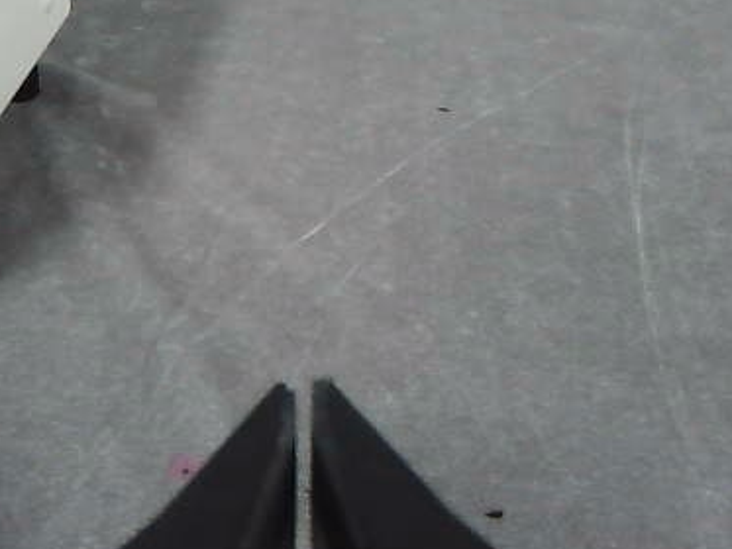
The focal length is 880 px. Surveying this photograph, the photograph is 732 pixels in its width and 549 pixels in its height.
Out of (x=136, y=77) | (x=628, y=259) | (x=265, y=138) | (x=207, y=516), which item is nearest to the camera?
(x=207, y=516)

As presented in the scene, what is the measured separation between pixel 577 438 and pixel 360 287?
3.63 inches

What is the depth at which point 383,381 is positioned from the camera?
29.5 cm

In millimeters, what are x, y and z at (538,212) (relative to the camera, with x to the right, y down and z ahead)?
(74, -27, 387)

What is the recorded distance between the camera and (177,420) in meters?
0.269

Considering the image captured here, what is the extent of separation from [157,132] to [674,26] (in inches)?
14.40

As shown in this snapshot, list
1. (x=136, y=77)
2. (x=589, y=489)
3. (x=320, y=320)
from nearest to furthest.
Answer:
1. (x=589, y=489)
2. (x=320, y=320)
3. (x=136, y=77)

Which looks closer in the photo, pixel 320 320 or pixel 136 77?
pixel 320 320

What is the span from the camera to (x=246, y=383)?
285 millimetres

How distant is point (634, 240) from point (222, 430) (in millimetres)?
201

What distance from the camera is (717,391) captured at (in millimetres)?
315

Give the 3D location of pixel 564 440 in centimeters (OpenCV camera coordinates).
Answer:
(6.1, 5.1, 28.6)

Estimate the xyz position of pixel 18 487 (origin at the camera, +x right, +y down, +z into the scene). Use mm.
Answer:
(-95, 58, 242)

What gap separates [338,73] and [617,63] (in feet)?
0.565

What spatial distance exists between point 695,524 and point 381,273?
0.435ft

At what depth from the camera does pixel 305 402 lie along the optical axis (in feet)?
0.924

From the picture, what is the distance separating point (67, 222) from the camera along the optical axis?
1.095ft

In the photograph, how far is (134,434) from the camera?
262 millimetres

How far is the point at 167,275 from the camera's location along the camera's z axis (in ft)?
1.046

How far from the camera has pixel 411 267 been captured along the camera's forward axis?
1.130 ft

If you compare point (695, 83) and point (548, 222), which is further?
point (695, 83)

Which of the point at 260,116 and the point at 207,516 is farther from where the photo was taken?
the point at 260,116

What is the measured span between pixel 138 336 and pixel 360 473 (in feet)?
0.695
